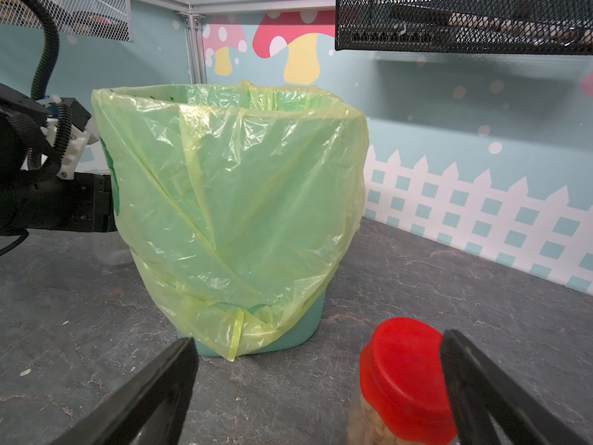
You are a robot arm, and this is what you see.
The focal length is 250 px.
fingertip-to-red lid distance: 99 millimetres.
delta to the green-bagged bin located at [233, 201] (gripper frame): Left: 58 millimetres / up: 18 millimetres / forward: 99 millimetres.
